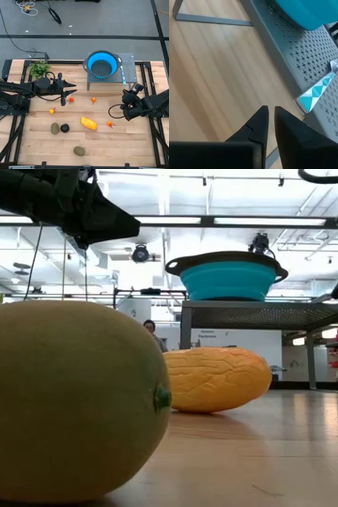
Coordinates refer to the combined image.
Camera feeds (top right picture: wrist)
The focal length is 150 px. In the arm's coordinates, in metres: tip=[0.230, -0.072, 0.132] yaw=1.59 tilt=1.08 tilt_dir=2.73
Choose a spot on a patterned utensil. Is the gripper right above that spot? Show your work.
Patterned utensil: pixel (317, 91)
Spot straight below the gripper: (198, 145)
Offset right in the picture ≈ 0.053 m
Offset up in the picture ≈ 0.033 m
Picture right, in the arm's axes = (cos(yaw), sin(yaw)) = (cos(1.59), sin(1.59)) = (-0.019, 1.000)
Picture up, in the arm's axes = (-sin(yaw), cos(yaw)) = (-1.000, -0.019)
Move = offset right × picture right + offset up × picture up = 0.053 × (-0.019, 1.000) + 0.033 × (-1.000, -0.019) = (-0.034, 0.052) m
Target = tip + move = (0.230, -0.072) + (-0.034, 0.052) = (0.196, -0.020) m
Distance to move = √((-0.034)² + 0.052²) = 0.062 m
Lined up (within 0.02 m)? 0.062 ≥ 0.02, so no
